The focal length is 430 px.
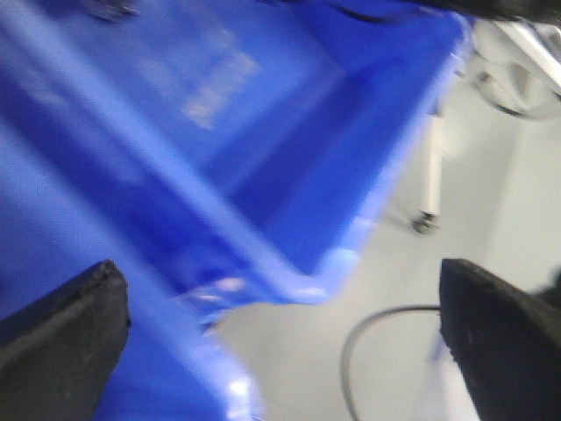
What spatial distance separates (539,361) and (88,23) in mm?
427

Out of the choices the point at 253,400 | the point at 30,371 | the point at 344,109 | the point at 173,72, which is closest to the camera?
the point at 30,371

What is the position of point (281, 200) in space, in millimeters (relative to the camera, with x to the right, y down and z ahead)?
(1, 8, 461)

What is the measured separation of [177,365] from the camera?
0.183 m

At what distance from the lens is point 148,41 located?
1.406ft

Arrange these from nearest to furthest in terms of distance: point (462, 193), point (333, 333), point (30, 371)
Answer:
point (30, 371) < point (333, 333) < point (462, 193)

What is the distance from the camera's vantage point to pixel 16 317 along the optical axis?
0.275 ft

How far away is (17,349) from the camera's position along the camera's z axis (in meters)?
0.072

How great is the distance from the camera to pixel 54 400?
0.273 feet

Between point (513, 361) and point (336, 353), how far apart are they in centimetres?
141.4

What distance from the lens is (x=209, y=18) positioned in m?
0.483

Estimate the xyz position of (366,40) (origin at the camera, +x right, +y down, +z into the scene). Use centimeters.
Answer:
(10.8, -19.2, 54.9)

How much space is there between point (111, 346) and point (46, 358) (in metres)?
0.028

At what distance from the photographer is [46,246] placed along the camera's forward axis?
180mm

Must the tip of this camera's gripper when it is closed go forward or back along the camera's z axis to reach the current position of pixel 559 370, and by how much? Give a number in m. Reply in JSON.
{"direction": "back", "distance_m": 0.044}

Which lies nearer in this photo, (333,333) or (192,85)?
(192,85)

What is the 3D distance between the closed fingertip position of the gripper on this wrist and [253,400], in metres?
0.087

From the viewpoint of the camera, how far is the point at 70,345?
89 millimetres

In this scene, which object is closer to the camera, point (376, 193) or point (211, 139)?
point (376, 193)

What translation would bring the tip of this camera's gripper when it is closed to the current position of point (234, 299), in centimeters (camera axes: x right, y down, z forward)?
(-2.9, 3.4, 15.4)

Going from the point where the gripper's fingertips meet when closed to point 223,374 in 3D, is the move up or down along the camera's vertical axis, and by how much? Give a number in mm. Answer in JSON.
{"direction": "down", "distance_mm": 42}

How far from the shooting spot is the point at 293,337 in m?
1.360

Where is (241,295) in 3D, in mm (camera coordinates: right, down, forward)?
(-24, 61, 257)

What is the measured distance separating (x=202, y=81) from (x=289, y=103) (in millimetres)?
114

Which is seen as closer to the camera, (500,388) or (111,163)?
(500,388)

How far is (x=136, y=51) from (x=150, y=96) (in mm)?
47

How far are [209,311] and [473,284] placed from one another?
243 millimetres
